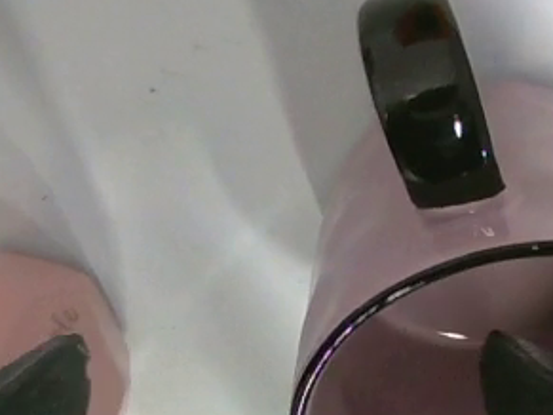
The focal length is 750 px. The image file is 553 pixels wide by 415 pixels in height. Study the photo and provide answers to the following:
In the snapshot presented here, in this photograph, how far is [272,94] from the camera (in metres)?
0.193

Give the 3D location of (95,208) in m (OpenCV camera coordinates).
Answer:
(-0.052, 0.001, 0.215)

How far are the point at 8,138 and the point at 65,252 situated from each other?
0.038m

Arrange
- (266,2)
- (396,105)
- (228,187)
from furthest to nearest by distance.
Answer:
1. (228,187)
2. (266,2)
3. (396,105)

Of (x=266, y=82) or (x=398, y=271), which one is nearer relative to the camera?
(x=398, y=271)

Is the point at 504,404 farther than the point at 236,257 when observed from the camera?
No

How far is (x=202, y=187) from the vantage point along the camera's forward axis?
208 mm

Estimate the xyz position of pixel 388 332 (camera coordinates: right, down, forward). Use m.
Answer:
(0.032, 0.036, 0.211)

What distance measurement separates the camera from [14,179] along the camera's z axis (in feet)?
0.701

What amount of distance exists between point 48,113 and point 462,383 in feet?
0.440

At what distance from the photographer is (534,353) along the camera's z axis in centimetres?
12.5

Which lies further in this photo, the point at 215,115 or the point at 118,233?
the point at 118,233

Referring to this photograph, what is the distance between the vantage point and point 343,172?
20.0 centimetres

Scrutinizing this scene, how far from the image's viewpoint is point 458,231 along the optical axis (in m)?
0.114

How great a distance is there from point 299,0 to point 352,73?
0.022 m

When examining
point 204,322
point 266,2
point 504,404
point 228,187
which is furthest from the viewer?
point 204,322

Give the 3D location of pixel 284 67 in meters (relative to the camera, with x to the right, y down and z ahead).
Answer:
(0.002, -0.035, 0.189)

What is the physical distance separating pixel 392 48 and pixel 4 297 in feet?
0.413

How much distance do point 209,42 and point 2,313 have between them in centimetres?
8.5

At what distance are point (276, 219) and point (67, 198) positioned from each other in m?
0.060

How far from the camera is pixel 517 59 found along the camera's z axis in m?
0.181

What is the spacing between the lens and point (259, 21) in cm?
18.4

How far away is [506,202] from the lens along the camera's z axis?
4.61 inches
